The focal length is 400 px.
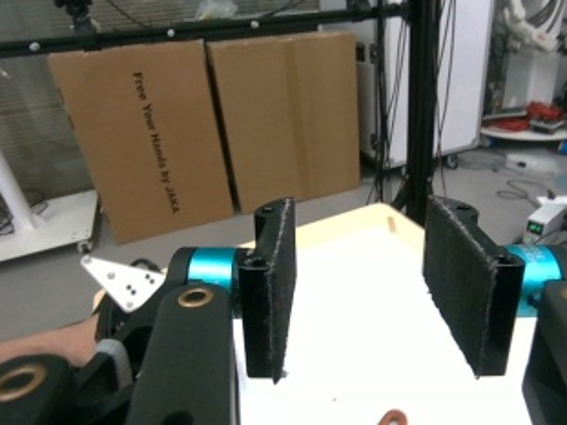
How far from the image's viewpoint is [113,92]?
1856mm

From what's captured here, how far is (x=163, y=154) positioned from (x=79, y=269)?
0.701 m

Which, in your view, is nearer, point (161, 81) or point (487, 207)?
point (161, 81)

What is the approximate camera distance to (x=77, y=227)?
226.9 centimetres

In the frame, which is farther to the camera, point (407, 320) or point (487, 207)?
point (487, 207)

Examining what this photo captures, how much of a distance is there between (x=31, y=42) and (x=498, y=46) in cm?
276.7

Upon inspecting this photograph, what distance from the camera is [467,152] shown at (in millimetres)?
2754

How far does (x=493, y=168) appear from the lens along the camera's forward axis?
8.106 feet

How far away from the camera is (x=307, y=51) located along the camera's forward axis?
6.598 ft

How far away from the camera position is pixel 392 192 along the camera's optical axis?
7.388 feet

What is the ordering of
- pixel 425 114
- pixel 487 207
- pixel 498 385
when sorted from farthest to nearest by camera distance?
pixel 487 207 > pixel 425 114 > pixel 498 385

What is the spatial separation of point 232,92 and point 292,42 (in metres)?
0.388

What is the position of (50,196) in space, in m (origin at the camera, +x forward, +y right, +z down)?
(2.760, -1.531, -0.108)

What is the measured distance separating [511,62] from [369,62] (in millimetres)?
1330

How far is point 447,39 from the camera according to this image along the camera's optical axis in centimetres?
215.4

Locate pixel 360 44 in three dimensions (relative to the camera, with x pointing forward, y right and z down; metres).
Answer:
(2.232, 0.440, -0.959)

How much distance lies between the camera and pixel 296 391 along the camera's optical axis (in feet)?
1.515

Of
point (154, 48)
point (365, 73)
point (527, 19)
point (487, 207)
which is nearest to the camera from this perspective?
point (154, 48)

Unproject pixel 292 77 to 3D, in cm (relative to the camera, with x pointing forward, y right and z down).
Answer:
(204.3, 5.0, -69.4)

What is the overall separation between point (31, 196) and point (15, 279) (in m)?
0.843

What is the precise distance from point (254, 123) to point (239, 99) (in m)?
0.140

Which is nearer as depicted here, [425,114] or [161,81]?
[425,114]

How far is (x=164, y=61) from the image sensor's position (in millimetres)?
1874
